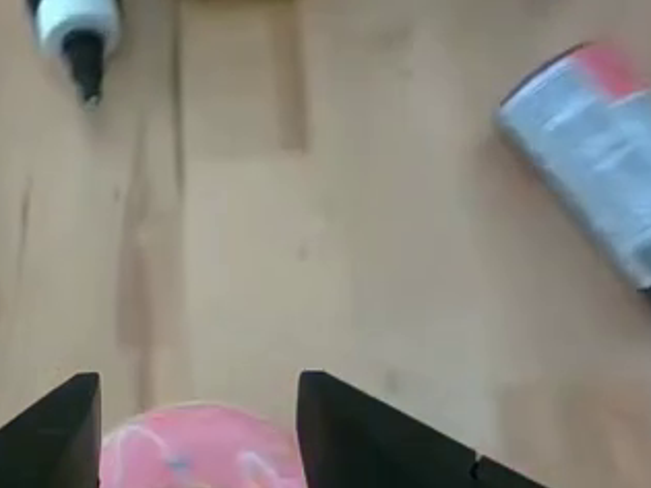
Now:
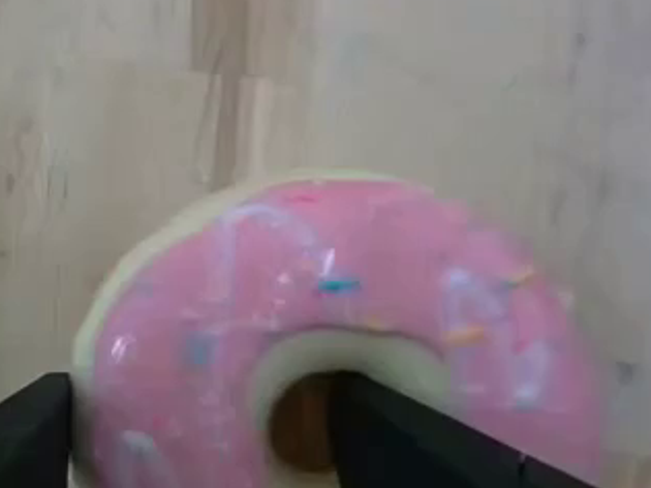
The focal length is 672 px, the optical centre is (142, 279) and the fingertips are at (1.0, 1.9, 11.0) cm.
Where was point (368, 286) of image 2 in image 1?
[196, 465]
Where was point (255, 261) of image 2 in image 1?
[134, 456]
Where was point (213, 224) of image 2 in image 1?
[114, 438]
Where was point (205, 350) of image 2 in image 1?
out of view
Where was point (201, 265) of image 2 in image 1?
[108, 462]
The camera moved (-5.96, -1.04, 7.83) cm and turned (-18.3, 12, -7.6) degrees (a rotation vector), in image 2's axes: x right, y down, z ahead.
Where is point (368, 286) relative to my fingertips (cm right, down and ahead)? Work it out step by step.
In image 1: (196, 465)
Lens distortion: small
Corrected for the turn = (196, 465) rotated by (18.3, -12, 7.6) degrees = (44, 242)
Shift in x = 44 − 368 = -324 px
Pixels from centre = 44 − 142 = -98 px
Depth = (focal length × move right − pixels from centre × move ahead) ÷ shift = (672 × (-5.96) − (-98) × 7.83) ÷ (-324) = (-4005.12 − (-767.34)) ÷ (-324) = -3237.78 ÷ (-324) = 10.0 cm
Right of the camera = (x − centre x) × depth ÷ focal length = (368 − 142) × 10.0 ÷ 672 = 3.4 cm
Down from the camera = (y − centre y) × depth ÷ focal length = (286 − 279) × 10.0 ÷ 672 = 0.1 cm
From the fingertips = (right, down, depth) − fingertips = (3.4, 0.1, 10.0) − (1.0, 1.9, 11.0) = (2.4, -1.8, -1.0) cm
Would closing now pinch that exact spot? no
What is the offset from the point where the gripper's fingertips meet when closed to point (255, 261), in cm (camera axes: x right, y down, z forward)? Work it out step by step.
In image 1: (134, 456)
Lens distortion: small
Corrected for the turn = (134, 456) rotated by (18.3, -12, 7.6) degrees = (-17, 227)
Shift in x = -17 − 255 = -272 px
Pixels from centre = -17 − 142 = -159 px
Depth = (focal length × move right − pixels from centre × move ahead) ÷ shift = (672 × (-5.96) − (-159) × 7.83) ÷ (-272) = (-4005.12 − (-1244.97)) ÷ (-272) = -2760.15 ÷ (-272) = 10.1 cm
Right of the camera = (x − centre x) × depth ÷ focal length = (255 − 142) × 10.1 ÷ 672 = 1.7 cm
Down from the camera = (y − centre y) × depth ÷ focal length = (261 − 279) × 10.1 ÷ 672 = -0.3 cm
From the fingertips = (right, down, depth) − fingertips = (1.7, -0.3, 10.1) − (1.0, 1.9, 11.0) = (0.7, -2.2, -0.9) cm
Would closing now pinch that exact spot? no
